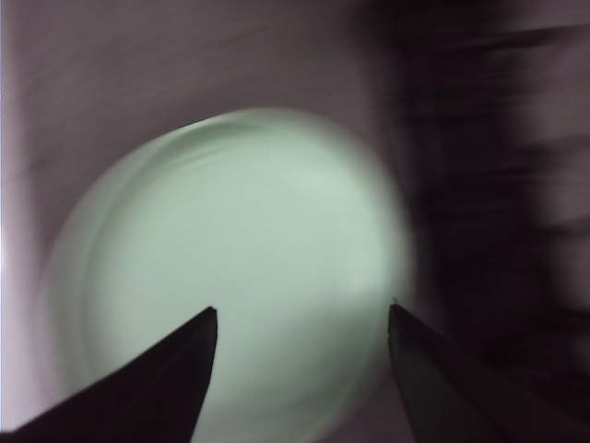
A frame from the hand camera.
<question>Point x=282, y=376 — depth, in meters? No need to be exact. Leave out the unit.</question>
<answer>0.28</answer>
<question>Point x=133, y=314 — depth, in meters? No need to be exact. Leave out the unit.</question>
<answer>0.25</answer>
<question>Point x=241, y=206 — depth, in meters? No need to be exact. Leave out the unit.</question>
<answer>0.28</answer>
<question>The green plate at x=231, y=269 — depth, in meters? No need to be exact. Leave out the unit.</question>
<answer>0.28</answer>
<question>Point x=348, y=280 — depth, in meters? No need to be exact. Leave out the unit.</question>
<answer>0.30</answer>
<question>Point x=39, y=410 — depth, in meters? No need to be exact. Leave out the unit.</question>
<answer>0.24</answer>
